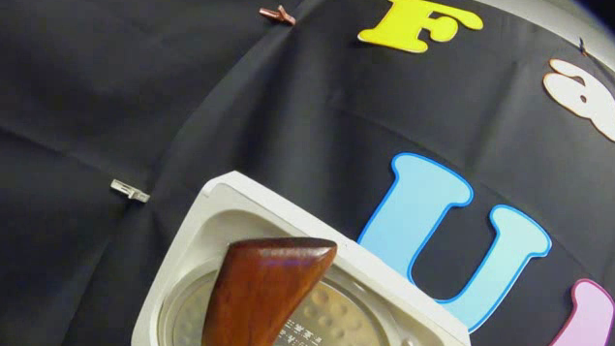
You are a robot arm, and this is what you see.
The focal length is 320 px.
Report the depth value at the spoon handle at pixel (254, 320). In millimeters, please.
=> around 76 millimeters
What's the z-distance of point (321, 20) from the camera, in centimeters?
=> around 74.7 centimeters
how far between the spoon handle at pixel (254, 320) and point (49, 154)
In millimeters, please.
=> around 917 millimeters
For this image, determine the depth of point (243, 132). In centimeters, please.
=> around 66.1 centimeters
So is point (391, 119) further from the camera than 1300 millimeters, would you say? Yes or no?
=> no
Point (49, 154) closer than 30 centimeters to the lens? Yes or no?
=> no
